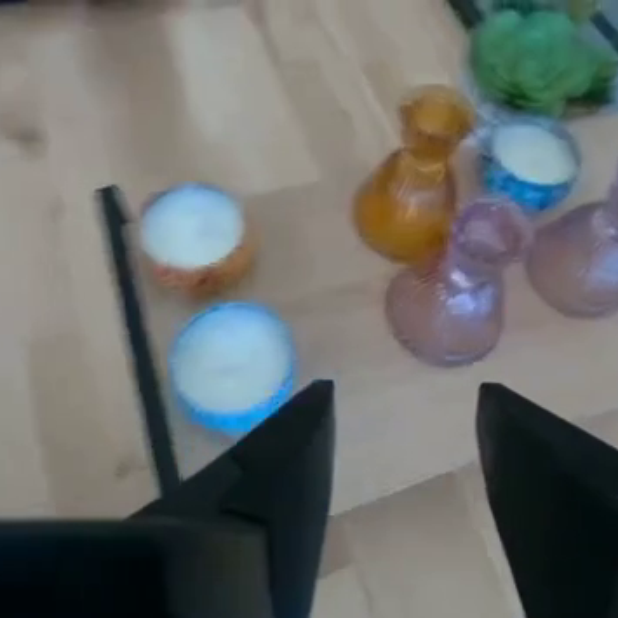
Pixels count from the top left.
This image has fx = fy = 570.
the small blue patterned candle at (530,150) lateral side relative to the gripper	Right
fingertip-to-blue tin at (538,197) lateral offset	Right 9.8 cm
end effector advance needed to reach the small blue patterned candle at (530,150)	26.4 cm
the blue tin at (538,197) observed depth	34.5 cm
